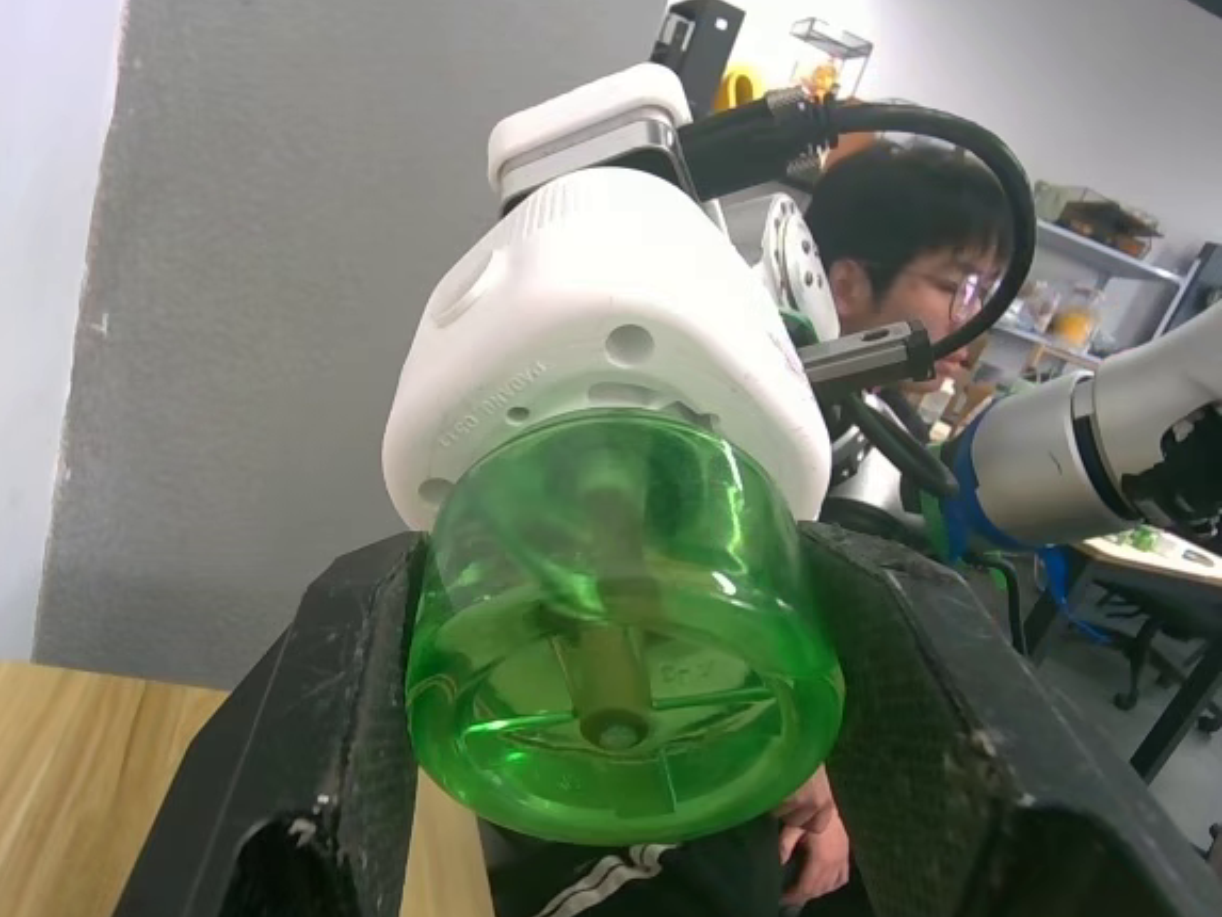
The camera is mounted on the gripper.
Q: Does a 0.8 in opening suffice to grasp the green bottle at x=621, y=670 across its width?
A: no
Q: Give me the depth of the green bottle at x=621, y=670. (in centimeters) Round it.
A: 8 cm
